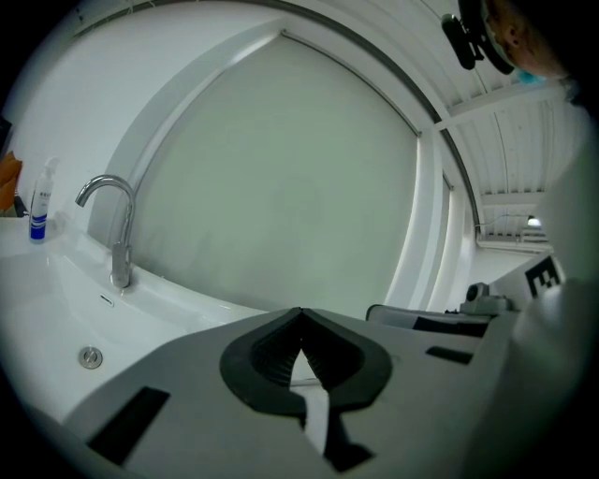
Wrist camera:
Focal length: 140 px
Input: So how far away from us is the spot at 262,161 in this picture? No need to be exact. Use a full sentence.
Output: The spot at 262,161 has a depth from the camera of 56 cm.
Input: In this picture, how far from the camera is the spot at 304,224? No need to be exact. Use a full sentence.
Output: Measured from the camera, the spot at 304,224 is 65 cm away.
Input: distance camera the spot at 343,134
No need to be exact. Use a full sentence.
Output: The camera's distance to the spot at 343,134 comes out to 70 cm.
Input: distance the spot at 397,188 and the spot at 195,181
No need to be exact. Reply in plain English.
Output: Straight-line distance, the spot at 397,188 to the spot at 195,181: 122 cm.
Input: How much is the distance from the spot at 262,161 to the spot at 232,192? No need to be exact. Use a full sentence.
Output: The distance separating the spot at 262,161 and the spot at 232,192 is roughly 19 cm.
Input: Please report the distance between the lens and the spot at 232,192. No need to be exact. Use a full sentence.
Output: The estimated depth of the spot at 232,192 from the camera is 53 cm.
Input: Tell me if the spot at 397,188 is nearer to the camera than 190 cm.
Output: Yes.
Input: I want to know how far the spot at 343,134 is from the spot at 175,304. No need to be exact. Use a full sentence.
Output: Taking depth into account, the spot at 343,134 and the spot at 175,304 are 108 cm apart.
